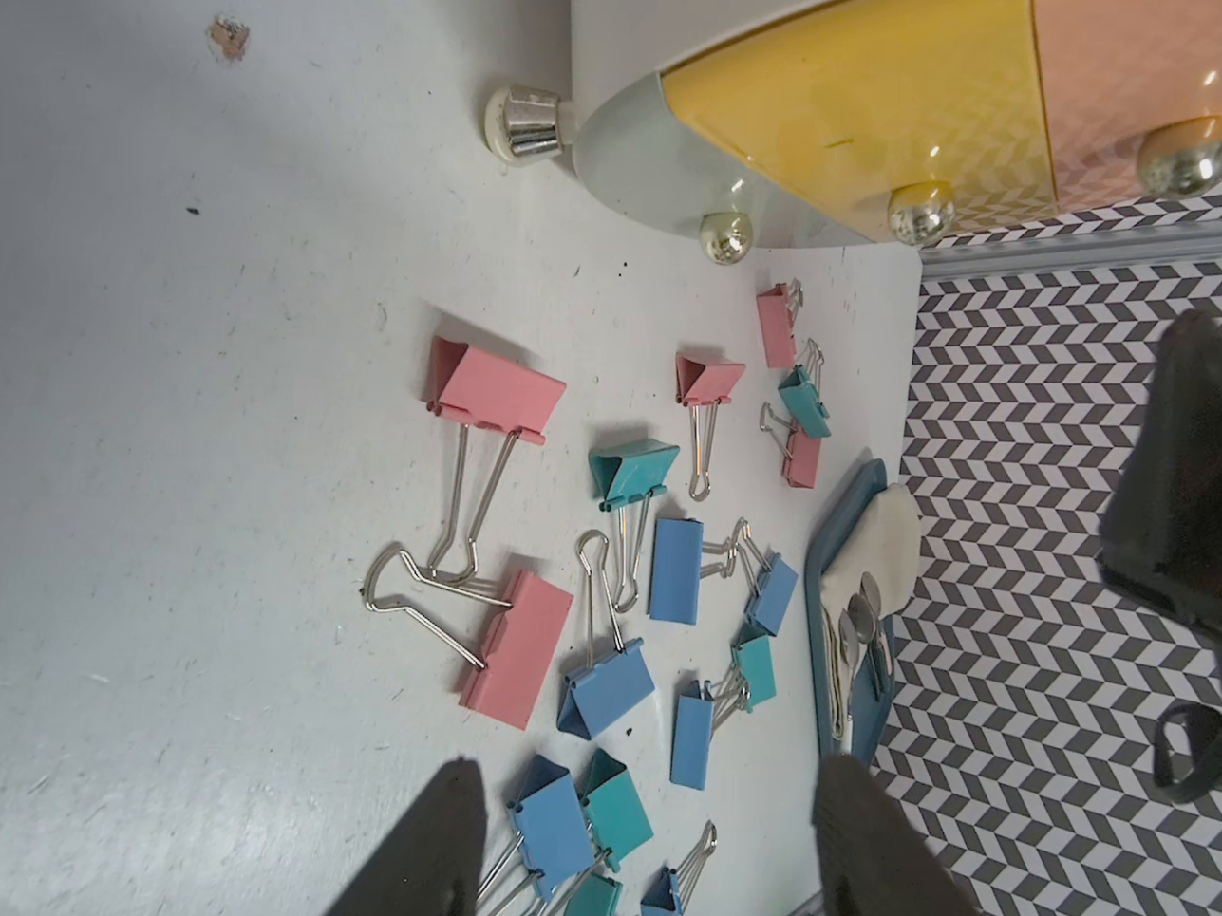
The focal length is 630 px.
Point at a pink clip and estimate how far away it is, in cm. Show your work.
Position in the image: (499, 396)
Edge pixels: (475, 426), (502, 358)
Size in pixels = √((502 − 475)² + (426 − 358)²) = 73 px
True size ≈ 2.5 cm
Depth = focal length × true size / size in pixels = 630 × 2.5 / 73 = 21.6 cm
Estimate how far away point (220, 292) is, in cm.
17.1
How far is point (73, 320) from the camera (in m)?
0.15
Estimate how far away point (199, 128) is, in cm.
16.5
